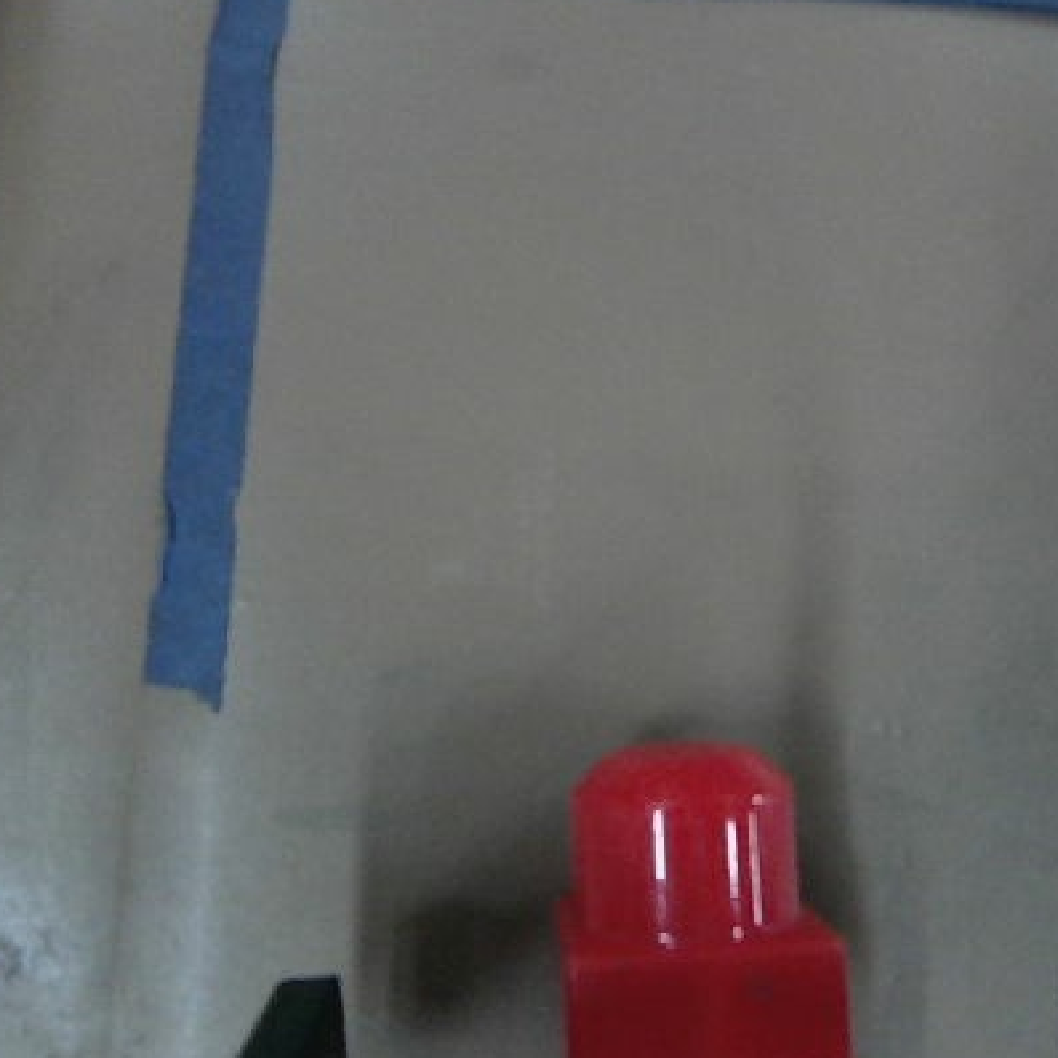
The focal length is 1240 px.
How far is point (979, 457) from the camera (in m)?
0.175
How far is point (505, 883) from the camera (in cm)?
16.7
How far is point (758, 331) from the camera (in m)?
0.173
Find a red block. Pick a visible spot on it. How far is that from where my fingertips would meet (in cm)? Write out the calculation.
Where the fingertips would meet: at (698, 1006), depth ≈ 16.0 cm
Red block: at (704, 984), depth ≈ 13.6 cm
Forward = object depth - fingertip depth = 13.6 - 16.0 = -2.4 cm
Right of the fingertips ≈ -0.1 cm
Down from the fingertips ≈ -1.1 cm
Straight-line distance = √(forward² + right² + down²) = √((-2.4)² + (-0.1)² + (-1.1)²) = 2.6 cm
